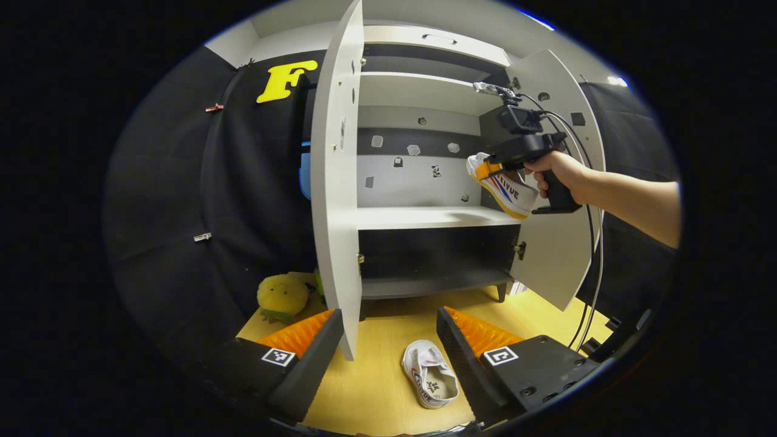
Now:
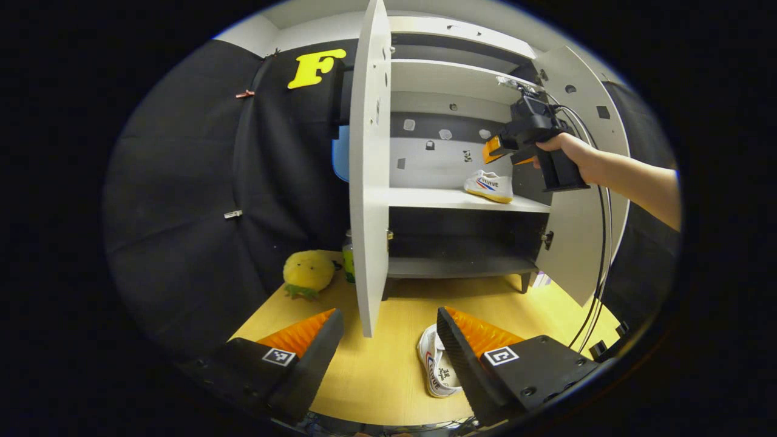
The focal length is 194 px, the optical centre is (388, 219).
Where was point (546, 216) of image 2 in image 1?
[517, 227]
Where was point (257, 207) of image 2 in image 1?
[226, 230]
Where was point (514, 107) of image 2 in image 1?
[489, 118]
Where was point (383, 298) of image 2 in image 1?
[361, 318]
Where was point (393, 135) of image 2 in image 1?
[361, 152]
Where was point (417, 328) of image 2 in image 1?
[399, 346]
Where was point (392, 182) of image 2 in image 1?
[360, 202]
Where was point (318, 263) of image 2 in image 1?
[291, 287]
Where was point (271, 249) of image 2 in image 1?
[243, 272]
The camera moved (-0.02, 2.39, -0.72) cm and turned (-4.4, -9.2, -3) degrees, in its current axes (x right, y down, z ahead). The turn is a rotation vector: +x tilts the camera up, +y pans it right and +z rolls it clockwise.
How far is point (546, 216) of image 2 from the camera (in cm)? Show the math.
Match in image 1: (517, 227)
Lens distortion: too large to triangulate
Depth by eye ≈ 41.5 cm
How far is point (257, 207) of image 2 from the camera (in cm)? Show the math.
Match in image 1: (226, 230)
Lens distortion: too large to triangulate
Depth by eye ≈ 79.2 cm
